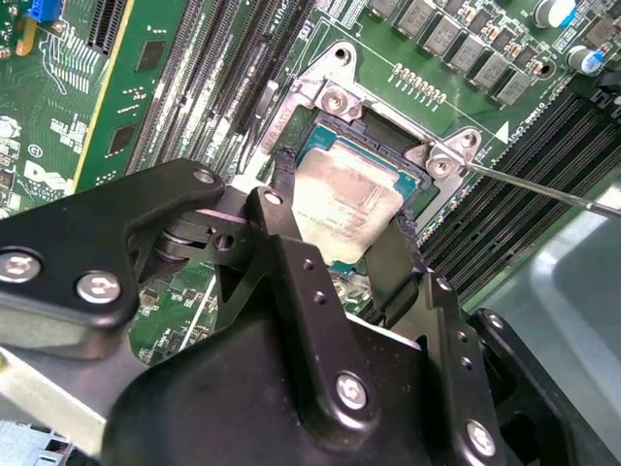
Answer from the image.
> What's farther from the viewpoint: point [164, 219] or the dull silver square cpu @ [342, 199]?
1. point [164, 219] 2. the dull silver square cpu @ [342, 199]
2. the dull silver square cpu @ [342, 199]
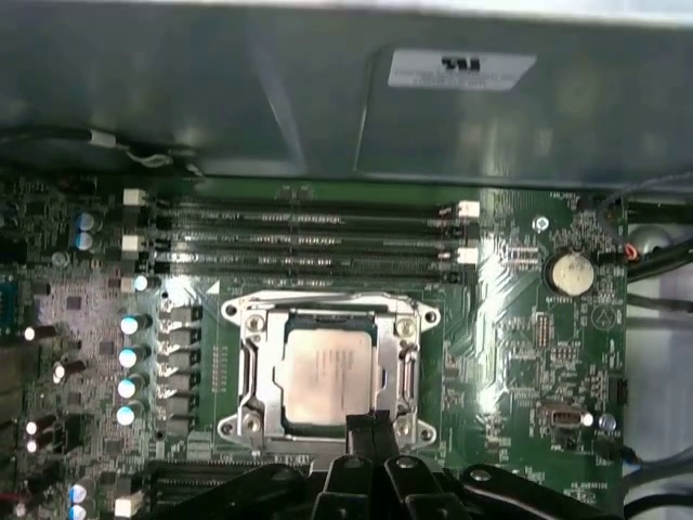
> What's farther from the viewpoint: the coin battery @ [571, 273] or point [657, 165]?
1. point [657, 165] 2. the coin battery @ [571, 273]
2. the coin battery @ [571, 273]
